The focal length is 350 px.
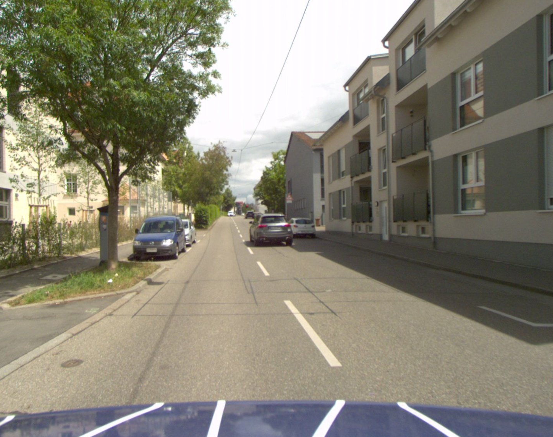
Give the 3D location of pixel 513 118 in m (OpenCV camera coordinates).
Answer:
(6.42, -2.78, 11.07)

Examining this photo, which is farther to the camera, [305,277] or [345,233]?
[345,233]

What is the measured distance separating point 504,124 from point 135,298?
36.8 feet

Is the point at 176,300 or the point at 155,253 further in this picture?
the point at 155,253

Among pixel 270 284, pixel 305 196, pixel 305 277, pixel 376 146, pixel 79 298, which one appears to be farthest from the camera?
pixel 305 196

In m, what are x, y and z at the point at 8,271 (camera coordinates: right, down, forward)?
(-7.57, 1.50, 8.81)

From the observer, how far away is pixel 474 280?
385 inches

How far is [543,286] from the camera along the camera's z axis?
28.9ft

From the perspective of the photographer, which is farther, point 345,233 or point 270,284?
point 345,233

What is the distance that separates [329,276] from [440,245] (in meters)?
6.44

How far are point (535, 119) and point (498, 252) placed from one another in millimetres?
3817

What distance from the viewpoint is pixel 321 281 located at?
371 inches

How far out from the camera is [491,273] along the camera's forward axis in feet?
34.7

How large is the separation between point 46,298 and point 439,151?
13.9 metres

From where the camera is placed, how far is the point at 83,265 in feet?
37.5

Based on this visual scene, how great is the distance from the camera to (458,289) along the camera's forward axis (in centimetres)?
896

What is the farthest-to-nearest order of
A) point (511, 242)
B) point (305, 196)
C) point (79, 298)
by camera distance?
1. point (305, 196)
2. point (511, 242)
3. point (79, 298)

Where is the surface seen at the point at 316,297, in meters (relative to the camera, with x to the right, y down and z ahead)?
(0.76, 1.67, 7.63)

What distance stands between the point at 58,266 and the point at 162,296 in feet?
19.6

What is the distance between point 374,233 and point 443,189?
6.58 metres

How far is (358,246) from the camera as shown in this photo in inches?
726

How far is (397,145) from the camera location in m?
17.7

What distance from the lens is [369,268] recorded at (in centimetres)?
1207
